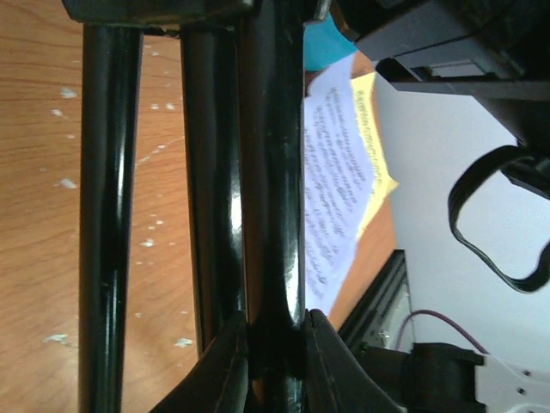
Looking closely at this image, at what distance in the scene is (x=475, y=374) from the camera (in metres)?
0.346

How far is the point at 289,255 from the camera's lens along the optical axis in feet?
0.208

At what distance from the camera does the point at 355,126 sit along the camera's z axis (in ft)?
1.610

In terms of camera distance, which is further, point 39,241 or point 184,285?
point 184,285

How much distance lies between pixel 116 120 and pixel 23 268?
0.390 feet

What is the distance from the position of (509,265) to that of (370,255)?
27.5 centimetres

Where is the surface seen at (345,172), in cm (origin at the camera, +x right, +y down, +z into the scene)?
(10.0, -4.7, 45.6)

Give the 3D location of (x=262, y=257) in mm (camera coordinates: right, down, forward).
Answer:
(-2, 9, 63)

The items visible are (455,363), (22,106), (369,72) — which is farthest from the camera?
(369,72)

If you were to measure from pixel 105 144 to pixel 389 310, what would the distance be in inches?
23.48

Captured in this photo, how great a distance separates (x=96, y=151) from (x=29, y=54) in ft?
0.411

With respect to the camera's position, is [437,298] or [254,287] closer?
[254,287]

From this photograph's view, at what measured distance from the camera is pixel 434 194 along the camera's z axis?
62.4 cm

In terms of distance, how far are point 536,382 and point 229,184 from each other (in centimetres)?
39.6

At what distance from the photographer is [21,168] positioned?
0.152 meters

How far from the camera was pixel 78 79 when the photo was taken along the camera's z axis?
6.88 inches

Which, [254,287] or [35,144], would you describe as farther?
[35,144]

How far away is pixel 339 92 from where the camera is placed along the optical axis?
42.9 cm

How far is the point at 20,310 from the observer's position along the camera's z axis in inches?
5.86

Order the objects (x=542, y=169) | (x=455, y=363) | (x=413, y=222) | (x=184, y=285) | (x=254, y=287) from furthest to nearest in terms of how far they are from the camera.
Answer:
(x=413, y=222) > (x=455, y=363) > (x=184, y=285) > (x=542, y=169) > (x=254, y=287)

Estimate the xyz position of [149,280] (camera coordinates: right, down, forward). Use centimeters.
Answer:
(-7.4, 4.5, 20.4)

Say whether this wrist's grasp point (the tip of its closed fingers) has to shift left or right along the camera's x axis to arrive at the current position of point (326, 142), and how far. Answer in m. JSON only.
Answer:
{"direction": "right", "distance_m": 0.064}

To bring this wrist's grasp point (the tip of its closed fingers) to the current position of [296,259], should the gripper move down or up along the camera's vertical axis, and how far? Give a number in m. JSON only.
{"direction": "up", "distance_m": 0.025}

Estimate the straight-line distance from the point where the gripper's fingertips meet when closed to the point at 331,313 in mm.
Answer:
329

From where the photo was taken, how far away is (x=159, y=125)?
21.6cm

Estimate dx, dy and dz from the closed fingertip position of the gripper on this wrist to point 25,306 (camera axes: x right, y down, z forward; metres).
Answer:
(-0.113, 0.010, 0.055)

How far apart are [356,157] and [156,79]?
33.5 cm
